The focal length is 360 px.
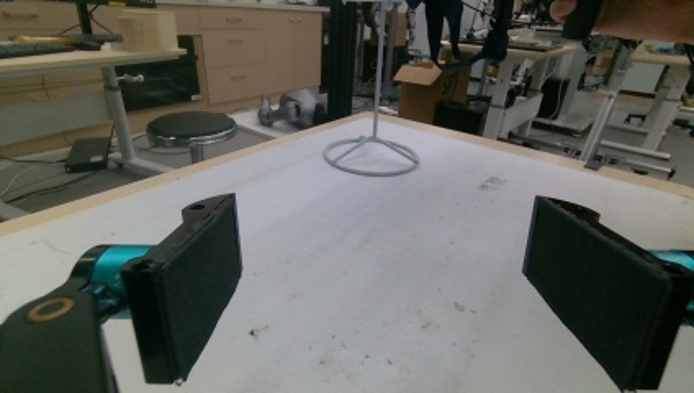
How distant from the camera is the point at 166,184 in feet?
1.338

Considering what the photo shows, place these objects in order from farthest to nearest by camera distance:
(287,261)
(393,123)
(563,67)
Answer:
(563,67), (393,123), (287,261)

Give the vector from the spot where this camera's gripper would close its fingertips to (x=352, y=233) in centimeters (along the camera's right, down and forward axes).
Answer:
(-0.4, 2.8, 22.6)

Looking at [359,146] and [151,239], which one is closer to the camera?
[151,239]

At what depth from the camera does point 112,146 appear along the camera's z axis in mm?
2088

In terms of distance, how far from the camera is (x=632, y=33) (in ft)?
1.002

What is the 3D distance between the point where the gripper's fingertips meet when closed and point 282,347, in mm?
148

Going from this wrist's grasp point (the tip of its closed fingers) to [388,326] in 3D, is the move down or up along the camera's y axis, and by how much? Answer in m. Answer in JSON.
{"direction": "down", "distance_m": 0.081}

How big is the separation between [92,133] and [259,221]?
2.393 m

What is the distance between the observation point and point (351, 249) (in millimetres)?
317

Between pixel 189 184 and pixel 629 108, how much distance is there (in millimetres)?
4392

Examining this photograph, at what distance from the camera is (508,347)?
0.230 metres

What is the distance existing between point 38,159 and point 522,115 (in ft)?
9.532

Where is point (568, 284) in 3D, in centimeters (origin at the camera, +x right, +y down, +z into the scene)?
(4.6, 1.8, 7.4)

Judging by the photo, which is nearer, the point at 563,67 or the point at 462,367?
the point at 462,367

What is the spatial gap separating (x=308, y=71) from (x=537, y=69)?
6.505 feet

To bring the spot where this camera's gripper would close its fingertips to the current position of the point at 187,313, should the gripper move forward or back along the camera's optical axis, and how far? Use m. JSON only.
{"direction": "back", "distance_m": 0.048}

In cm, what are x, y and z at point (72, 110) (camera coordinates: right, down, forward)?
(-125.6, -39.3, 161.2)

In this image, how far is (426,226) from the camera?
0.356m

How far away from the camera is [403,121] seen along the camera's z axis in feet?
2.271

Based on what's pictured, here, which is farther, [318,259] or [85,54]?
[85,54]

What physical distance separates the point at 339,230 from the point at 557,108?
338.5cm

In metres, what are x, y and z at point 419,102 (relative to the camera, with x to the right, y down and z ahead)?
(0.458, -0.593, 2.241)

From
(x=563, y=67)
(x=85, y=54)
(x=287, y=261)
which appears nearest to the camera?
(x=287, y=261)

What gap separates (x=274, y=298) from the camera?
10.19 inches

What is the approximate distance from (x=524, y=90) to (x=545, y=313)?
3031mm

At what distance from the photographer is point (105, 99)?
1708mm
